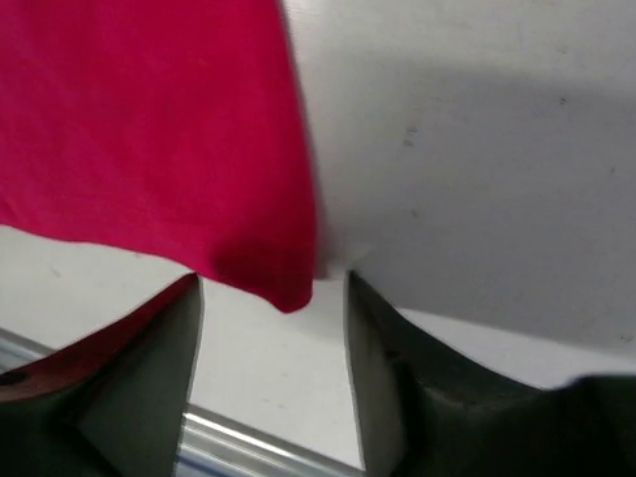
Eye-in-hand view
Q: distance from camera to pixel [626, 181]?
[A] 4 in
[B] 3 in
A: [A] 4 in
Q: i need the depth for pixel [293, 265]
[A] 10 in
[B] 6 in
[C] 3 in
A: [B] 6 in
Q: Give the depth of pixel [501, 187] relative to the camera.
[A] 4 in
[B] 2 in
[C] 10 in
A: [A] 4 in
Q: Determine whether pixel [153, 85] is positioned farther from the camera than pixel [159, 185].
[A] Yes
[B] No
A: [B] No
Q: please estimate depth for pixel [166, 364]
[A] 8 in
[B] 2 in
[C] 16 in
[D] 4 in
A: [D] 4 in
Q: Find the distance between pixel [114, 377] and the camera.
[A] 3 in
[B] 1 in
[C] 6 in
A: [A] 3 in
